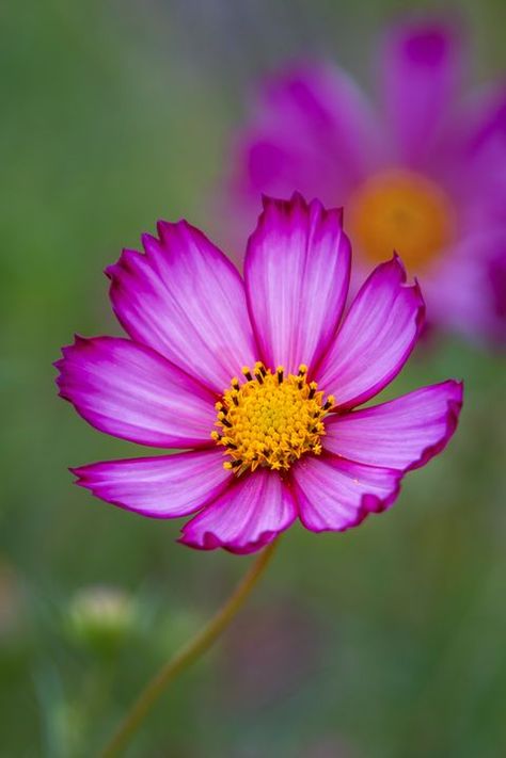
<question>To grasp the pink cosmos flower near (255, 383), what opening width is needed? Measure in millimeters.</question>
<answer>65</answer>
<question>Report the longest visible dimension of the pink petal near (296, 280). Measure in millimeters.</question>
<answer>28</answer>
<question>the pink petal near (296, 280), width
Measure in millimeters.</question>
<answer>17</answer>
<question>From this photo, how wide is the flower disc floret near (270, 419)? Measure in millimeters.</question>
<answer>18</answer>
<question>Determine the distance from the flower disc floret near (270, 419) to the pink cosmos flower near (255, 383). Measure in millimeters.</question>
<answer>7</answer>
